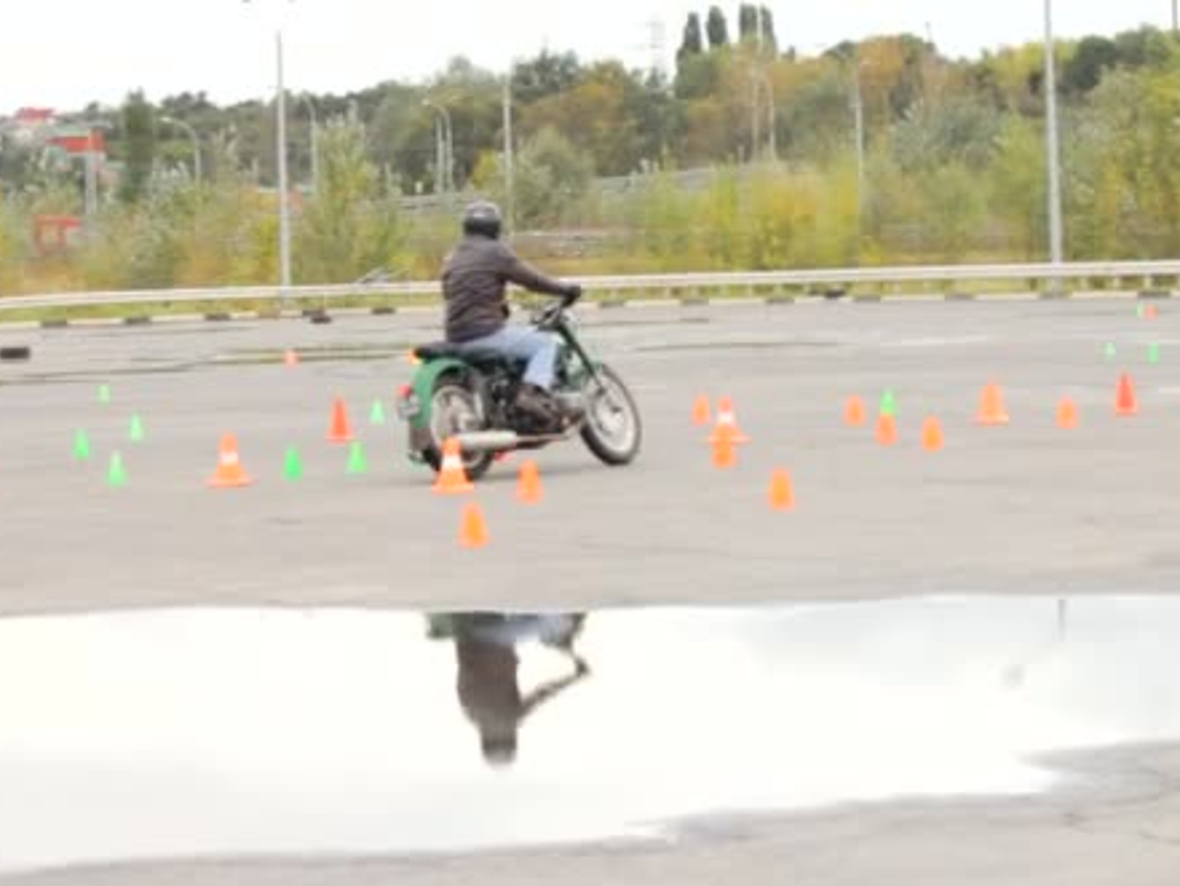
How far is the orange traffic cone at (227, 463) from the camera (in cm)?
2046.9
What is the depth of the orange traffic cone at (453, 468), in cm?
1923.4
